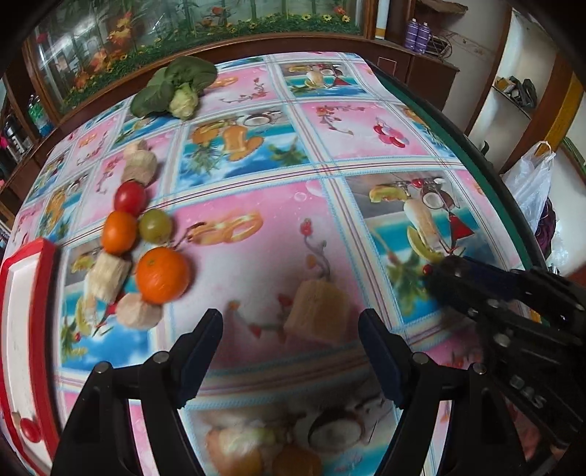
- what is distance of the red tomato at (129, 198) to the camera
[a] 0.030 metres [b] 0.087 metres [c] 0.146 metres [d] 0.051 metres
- [c]
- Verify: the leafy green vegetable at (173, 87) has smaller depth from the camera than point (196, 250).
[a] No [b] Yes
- [a]
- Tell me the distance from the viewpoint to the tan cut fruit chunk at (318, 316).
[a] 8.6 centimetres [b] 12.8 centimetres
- [b]
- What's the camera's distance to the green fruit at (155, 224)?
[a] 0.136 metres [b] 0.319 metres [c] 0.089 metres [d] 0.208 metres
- [a]
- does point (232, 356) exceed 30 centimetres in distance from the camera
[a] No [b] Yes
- [a]
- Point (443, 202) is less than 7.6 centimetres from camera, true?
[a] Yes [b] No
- [b]
